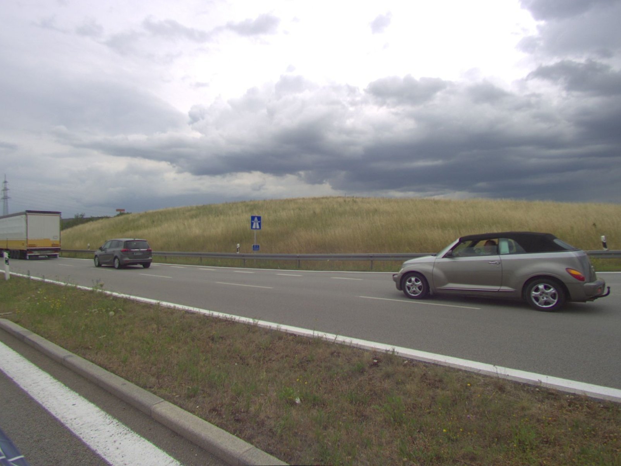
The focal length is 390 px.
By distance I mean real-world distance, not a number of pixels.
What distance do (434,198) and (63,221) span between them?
37647 millimetres

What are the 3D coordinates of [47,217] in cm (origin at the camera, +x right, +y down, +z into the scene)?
(-2200, -127, 3125)

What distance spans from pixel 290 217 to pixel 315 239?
40.6ft

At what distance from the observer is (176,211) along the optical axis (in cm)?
6672

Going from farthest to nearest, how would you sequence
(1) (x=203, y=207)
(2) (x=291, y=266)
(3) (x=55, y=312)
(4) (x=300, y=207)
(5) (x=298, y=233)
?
1. (1) (x=203, y=207)
2. (4) (x=300, y=207)
3. (5) (x=298, y=233)
4. (2) (x=291, y=266)
5. (3) (x=55, y=312)

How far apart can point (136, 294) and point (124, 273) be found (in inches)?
365

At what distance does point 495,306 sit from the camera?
8.12 metres

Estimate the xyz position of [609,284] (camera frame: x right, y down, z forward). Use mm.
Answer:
(5101, 847, 6894)

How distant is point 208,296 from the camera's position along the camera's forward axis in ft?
32.2

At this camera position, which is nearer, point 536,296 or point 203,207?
point 536,296

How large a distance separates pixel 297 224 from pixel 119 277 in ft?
70.1

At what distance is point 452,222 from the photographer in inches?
1089

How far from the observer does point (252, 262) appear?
76.7ft

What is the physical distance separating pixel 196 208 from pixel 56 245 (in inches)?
1164

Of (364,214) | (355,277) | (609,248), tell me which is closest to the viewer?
(609,248)

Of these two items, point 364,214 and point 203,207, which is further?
point 203,207

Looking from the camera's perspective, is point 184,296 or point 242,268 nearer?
point 184,296

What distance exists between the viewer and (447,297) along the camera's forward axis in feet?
28.4

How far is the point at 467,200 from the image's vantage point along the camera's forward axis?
145 feet

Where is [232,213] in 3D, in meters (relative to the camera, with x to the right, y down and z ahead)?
(-10.31, -2.52, 50.42)

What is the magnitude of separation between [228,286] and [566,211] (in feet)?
90.7

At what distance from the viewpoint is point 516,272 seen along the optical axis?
779 cm

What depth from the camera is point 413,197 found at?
1802 inches
